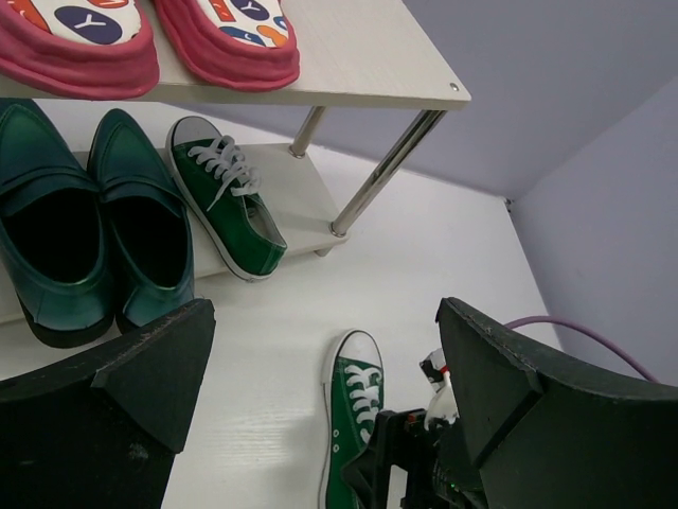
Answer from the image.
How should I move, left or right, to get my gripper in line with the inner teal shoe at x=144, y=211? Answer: left
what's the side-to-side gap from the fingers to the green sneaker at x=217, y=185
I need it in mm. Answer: left 148 mm
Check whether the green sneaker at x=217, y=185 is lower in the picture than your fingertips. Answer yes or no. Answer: no
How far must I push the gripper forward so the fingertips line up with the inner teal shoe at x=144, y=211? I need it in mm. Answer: 227 mm
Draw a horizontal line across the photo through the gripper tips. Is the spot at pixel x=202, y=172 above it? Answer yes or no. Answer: yes
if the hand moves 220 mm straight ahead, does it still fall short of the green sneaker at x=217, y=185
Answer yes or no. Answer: yes
